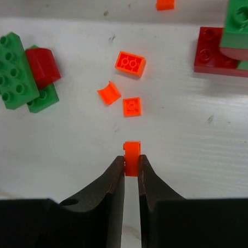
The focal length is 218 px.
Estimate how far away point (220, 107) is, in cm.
18.3
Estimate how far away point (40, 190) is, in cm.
22.7
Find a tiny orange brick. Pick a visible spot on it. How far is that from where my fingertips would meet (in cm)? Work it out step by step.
Where the fingertips would meet: pixel (132, 160), depth ≈ 14.9 cm
Tiny orange brick: pixel (131, 148), depth ≈ 14.5 cm
Forward = object depth - fingertip depth = 14.5 - 14.9 = -0.4 cm
Right of the fingertips ≈ 0.0 cm
Down from the fingertips ≈ -0.8 cm
Distance = √(forward² + right² + down²) = √((-0.4)² + 0.0² + (-0.8)²) = 0.9 cm
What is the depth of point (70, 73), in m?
0.22
